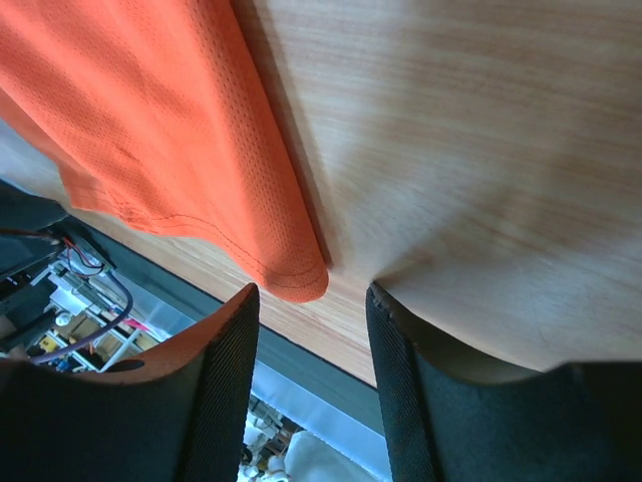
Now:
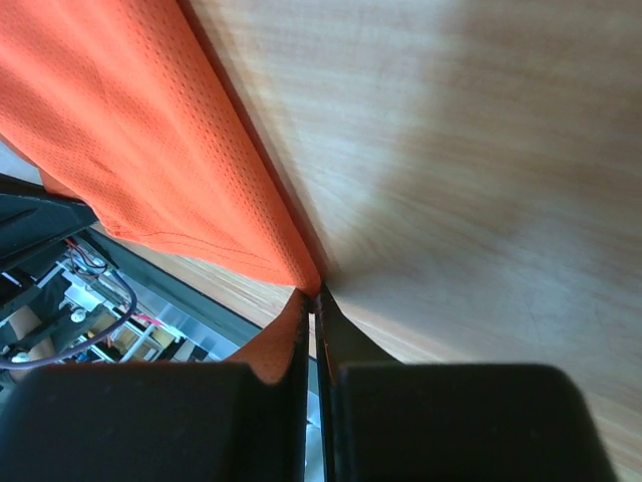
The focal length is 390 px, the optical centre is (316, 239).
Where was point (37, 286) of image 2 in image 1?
[31, 284]
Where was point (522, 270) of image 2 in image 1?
[523, 251]
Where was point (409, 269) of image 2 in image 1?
[421, 255]
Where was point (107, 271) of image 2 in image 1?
[103, 272]
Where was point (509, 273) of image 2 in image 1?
[511, 254]
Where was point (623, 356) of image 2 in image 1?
[607, 327]
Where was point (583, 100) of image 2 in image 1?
[579, 106]
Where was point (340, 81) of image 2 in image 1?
[377, 87]
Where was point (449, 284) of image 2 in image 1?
[457, 268]
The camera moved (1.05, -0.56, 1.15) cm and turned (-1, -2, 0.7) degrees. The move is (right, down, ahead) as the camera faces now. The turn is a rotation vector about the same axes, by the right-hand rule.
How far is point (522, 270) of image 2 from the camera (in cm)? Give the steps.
Same point in image 1: (523, 251)
Lens distortion: small
With the camera's turn undone = (523, 251) rotated by (1, 2, -0.7) degrees = (541, 242)
Shift in y = 242 - 270 = -28 px
Pixels from centre = 242 - 239 = 3 px
Depth = (focal length * move down - pixels from centre * move ahead) / shift = (390 * (-0.56) - 3 * 1.15) / (-28) = (-218.4 - 3.45) / (-28) = -221.85 / (-28) = 7.9 cm
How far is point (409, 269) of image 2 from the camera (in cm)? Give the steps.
Same point in image 1: (421, 255)
Lens distortion: small
With the camera's turn undone = (421, 255) rotated by (1, 2, -0.7) degrees = (436, 247)
Shift in x = 436 - 409 = 27 px
Pixels from centre = 436 - 316 = 120 px
Depth = (focal length * move right - pixels from centre * move ahead) / shift = (390 * 1.05 - 120 * 1.15) / 27 = (409.5 - 138) / 27 = 271.5 / 27 = 10.1 cm
